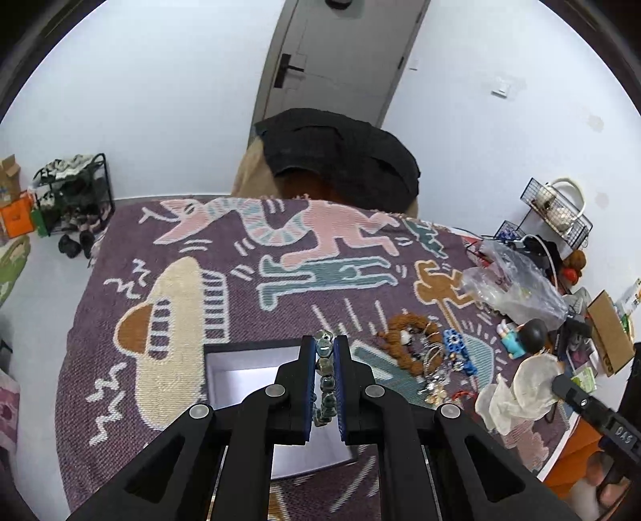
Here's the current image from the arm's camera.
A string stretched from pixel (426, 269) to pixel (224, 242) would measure 36.1 cm.
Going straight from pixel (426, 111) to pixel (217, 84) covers 121.4 cm.
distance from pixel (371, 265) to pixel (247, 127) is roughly 138.1 cm
